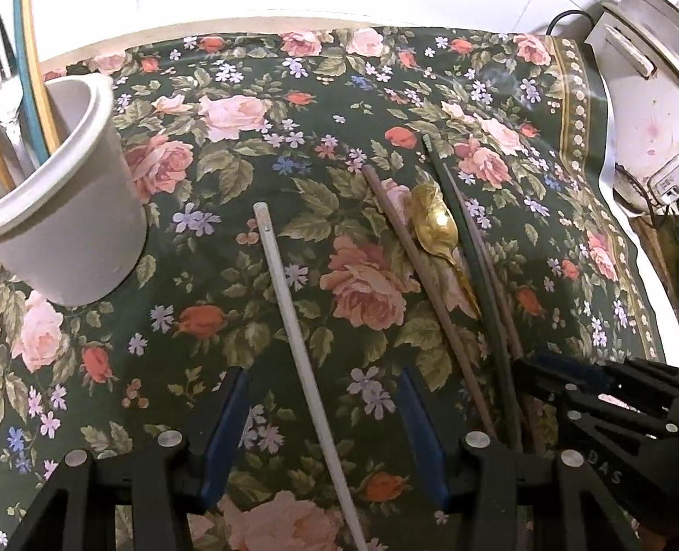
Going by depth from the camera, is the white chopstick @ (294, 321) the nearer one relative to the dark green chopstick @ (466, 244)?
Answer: yes
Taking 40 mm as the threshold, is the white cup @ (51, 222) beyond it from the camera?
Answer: yes
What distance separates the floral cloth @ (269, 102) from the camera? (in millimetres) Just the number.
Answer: 236
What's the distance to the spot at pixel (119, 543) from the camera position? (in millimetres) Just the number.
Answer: 97
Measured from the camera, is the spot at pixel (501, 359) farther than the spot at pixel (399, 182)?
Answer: no
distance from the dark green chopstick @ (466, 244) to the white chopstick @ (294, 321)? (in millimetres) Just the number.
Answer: 126
